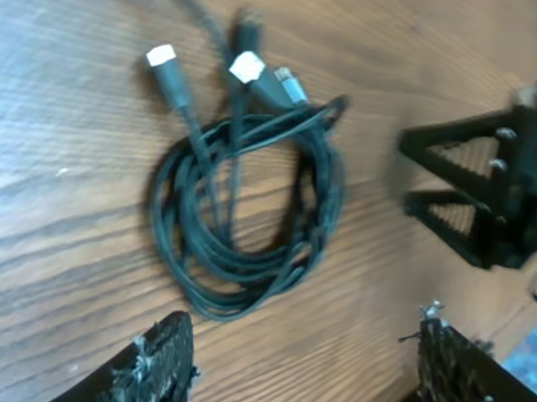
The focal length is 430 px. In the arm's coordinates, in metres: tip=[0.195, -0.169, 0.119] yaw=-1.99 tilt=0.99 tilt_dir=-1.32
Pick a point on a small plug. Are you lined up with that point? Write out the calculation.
Small plug: pixel (161, 57)
Spot straight below the gripper: (66, 279)
Gap right in the picture: about 0.033 m
Gap up in the picture: about 0.103 m
Picture right, in the arm's axes = (cos(yaw), sin(yaw)) = (cos(-1.99), sin(-1.99)) = (-0.407, -0.913)
Picture up, in the arm's axes = (-sin(yaw), cos(yaw)) = (0.913, -0.407)
Move = gap right * picture right + gap up * picture up = 0.033 * (-0.407, -0.913) + 0.103 * (0.913, -0.407) = (0.081, -0.072) m
New position = tip + move = (0.195, -0.169) + (0.081, -0.072) = (0.276, -0.241) m
Distance to move = sqrt(0.081^2 + (-0.072)^2) = 0.108 m
Lined up (within 0.02 m)? 0.108 >= 0.02, so no
